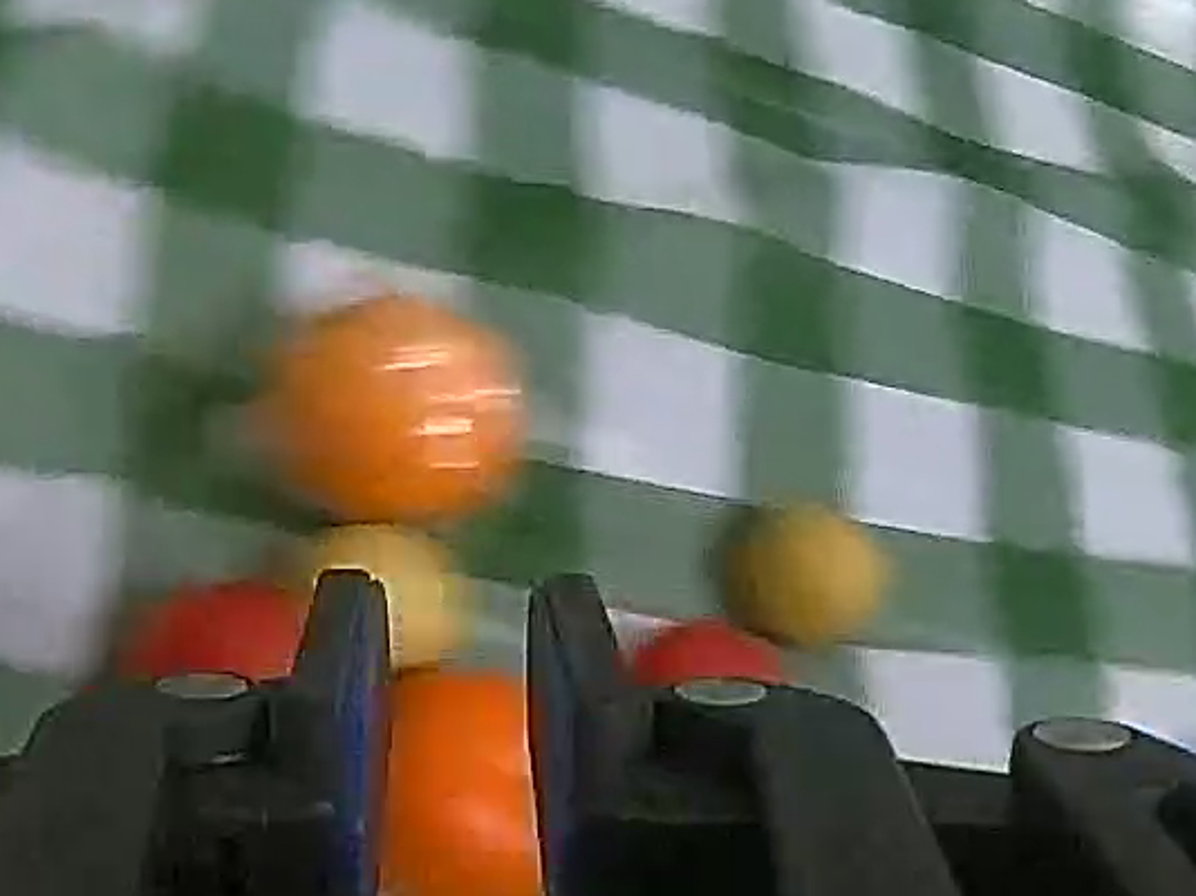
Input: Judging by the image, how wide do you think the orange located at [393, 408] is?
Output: Best guess: 41 millimetres.
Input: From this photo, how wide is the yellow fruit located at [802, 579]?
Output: 30 millimetres wide.
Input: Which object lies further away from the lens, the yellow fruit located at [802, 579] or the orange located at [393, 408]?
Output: My answer is the yellow fruit.
